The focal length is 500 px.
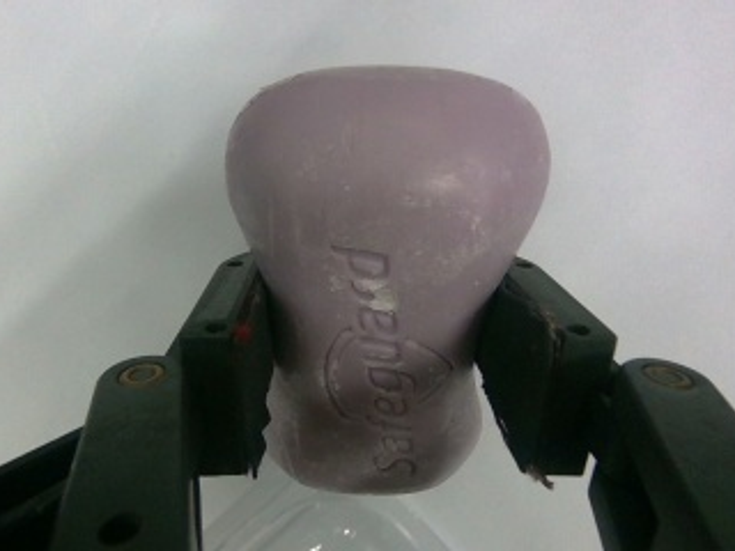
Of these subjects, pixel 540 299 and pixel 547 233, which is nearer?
pixel 540 299

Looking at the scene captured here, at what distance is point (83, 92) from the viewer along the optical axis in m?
0.152

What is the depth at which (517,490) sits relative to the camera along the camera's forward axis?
0.154 m

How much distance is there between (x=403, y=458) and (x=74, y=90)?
0.489 feet

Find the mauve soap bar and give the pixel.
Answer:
(382, 242)

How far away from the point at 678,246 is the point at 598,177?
31 millimetres

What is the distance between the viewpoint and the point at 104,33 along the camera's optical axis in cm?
15.1

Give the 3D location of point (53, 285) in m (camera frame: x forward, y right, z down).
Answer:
(0.153, -0.102, 0.003)

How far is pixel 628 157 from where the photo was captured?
15.2 cm

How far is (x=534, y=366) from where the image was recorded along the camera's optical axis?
0.260 feet

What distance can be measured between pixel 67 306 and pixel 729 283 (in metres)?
0.202

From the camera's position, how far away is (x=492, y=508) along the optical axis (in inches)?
6.09

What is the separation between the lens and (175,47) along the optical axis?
152 millimetres

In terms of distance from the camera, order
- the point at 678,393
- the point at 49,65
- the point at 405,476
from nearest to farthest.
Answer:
the point at 678,393
the point at 405,476
the point at 49,65

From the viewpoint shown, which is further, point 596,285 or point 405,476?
point 596,285

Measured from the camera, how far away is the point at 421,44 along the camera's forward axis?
151 millimetres

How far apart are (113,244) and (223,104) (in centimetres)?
5.7

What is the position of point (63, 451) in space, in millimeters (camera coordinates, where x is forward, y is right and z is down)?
(65, -42, 24)
